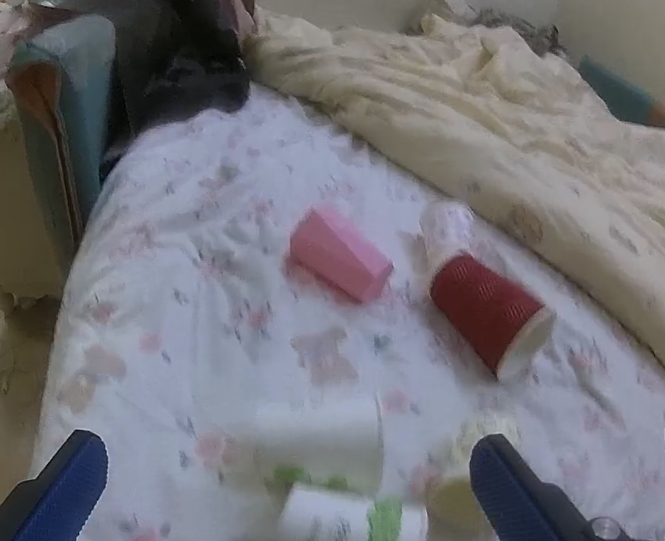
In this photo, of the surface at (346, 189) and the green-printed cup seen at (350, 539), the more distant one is the surface at (346, 189).
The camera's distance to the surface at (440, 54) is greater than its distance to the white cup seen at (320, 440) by 88 cm.
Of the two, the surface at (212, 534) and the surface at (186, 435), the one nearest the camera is the surface at (212, 534).
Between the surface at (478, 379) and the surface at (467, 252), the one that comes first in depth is the surface at (478, 379).
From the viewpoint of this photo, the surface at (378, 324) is 42 cm away.
